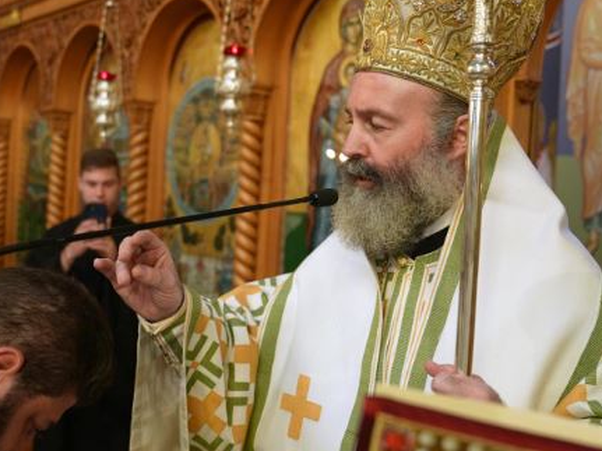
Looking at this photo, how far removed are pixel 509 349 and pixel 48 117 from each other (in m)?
7.98

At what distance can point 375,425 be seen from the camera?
0.88 m

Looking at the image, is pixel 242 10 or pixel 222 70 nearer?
pixel 222 70

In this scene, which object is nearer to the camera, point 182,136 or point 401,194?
point 401,194

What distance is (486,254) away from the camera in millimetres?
2088

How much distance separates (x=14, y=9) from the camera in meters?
10.2

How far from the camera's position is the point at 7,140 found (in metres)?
10.9

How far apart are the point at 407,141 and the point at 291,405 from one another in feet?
2.18

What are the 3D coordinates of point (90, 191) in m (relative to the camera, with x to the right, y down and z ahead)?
(-1.09, -0.17, 4.95)

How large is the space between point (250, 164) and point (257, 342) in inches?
151

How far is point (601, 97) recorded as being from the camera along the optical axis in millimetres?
7752

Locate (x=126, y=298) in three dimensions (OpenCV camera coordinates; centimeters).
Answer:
(-38, 16, 207)

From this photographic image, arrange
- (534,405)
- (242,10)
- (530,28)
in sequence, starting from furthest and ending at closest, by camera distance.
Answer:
(242,10), (530,28), (534,405)

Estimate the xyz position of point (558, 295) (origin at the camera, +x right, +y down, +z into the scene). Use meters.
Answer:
(0.52, 0.14, 1.98)

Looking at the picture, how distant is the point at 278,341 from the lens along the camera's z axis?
2.33 meters

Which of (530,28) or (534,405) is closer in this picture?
(534,405)

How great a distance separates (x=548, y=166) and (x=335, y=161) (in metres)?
1.23

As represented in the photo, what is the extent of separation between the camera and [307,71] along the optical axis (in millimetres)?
5959

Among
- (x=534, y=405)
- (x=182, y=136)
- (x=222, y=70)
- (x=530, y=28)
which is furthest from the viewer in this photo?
(x=182, y=136)

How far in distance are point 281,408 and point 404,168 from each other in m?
0.62

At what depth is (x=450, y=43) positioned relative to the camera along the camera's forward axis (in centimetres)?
229

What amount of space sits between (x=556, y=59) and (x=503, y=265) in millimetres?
6177

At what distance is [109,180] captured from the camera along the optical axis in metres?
4.94
